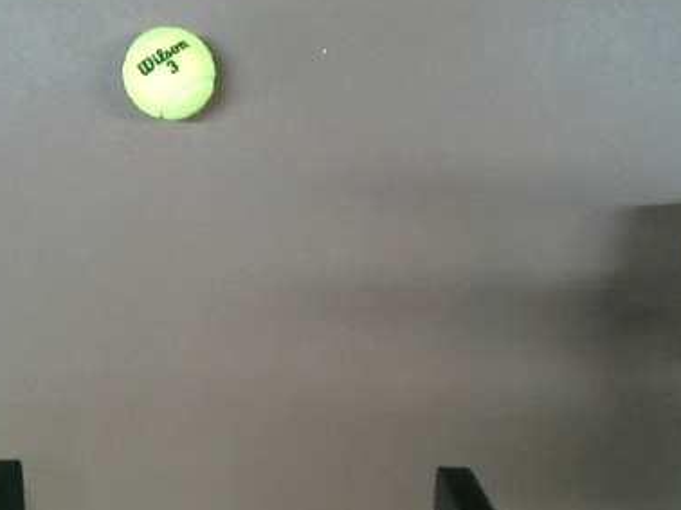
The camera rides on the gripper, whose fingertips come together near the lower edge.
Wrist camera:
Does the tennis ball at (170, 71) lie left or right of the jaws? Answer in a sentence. To bring the tool in line with the tennis ball at (170, 71), nudge it left.
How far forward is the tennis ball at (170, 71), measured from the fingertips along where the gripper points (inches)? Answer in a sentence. Measured along the approach axis, the fingertips are short of the tennis ball at (170, 71) by 13.9 in.
